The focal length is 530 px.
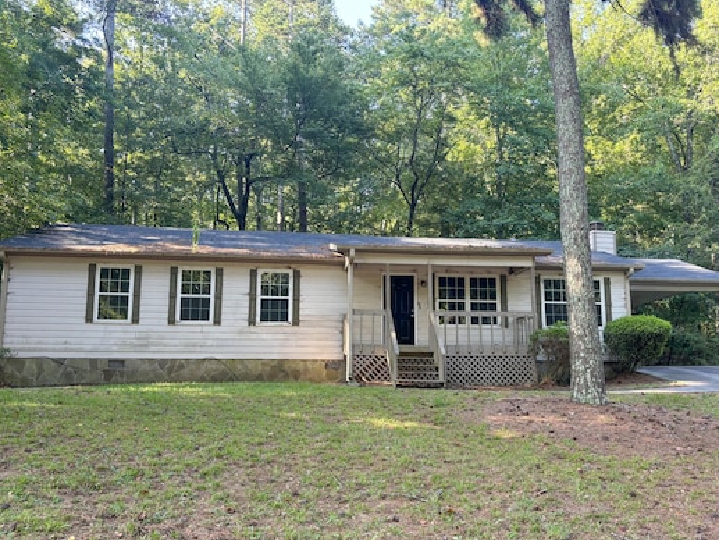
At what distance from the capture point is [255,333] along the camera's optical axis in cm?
1222

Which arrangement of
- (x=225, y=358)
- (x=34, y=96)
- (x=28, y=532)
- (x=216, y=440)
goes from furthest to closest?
(x=34, y=96)
(x=225, y=358)
(x=216, y=440)
(x=28, y=532)

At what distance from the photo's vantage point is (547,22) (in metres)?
8.86

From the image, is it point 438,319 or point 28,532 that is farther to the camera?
point 438,319

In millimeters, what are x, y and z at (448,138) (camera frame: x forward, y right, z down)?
(23734, 3947, -5780)

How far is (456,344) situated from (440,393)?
227 centimetres

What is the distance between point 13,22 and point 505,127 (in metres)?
17.6

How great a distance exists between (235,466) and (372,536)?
1.88 meters

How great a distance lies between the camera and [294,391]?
9005 millimetres

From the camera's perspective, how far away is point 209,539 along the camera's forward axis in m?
3.49

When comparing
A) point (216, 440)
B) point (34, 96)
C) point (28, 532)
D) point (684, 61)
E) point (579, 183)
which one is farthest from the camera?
point (684, 61)

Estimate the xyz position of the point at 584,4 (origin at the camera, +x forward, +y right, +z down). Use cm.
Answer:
(2734, 1146, -1343)

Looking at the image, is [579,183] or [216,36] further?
[216,36]

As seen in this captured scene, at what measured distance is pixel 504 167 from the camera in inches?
867

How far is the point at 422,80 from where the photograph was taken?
2230 centimetres

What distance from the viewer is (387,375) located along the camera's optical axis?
11284mm

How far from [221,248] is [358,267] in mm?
3185

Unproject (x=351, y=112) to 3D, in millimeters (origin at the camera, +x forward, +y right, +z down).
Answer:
(22193, -321, -6437)

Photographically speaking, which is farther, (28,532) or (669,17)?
(669,17)

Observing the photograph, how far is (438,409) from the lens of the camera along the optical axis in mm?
7754

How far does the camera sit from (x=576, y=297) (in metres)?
7.92

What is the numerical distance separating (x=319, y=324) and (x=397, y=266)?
2.34 meters

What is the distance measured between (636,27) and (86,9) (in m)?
24.6
